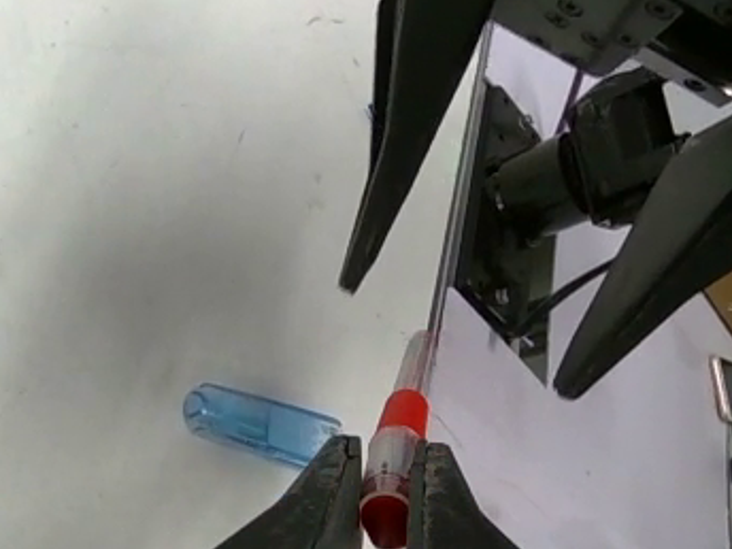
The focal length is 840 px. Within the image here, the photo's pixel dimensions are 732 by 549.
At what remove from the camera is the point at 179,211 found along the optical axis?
0.378m

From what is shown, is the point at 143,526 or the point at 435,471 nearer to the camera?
the point at 435,471

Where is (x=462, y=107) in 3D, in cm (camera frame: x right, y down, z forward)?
(7.0, -11.8, 61.2)

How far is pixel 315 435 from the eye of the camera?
37.9 cm

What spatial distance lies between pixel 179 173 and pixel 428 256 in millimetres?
185

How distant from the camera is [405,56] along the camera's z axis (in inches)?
6.41

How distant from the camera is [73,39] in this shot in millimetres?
365

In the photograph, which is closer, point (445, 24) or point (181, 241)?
point (445, 24)

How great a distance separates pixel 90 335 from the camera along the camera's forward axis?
0.324m

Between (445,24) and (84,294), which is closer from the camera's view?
(445,24)

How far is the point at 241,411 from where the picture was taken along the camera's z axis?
35.4 centimetres

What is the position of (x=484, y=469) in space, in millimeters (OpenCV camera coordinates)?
(71, 118, 493)

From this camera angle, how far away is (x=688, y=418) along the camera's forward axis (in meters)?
0.798

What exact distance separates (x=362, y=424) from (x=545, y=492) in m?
0.182

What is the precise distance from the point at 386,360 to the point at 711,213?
11.76 inches

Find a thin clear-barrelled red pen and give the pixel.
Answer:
(390, 452)

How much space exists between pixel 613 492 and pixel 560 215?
224mm

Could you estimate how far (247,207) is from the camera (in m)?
0.412
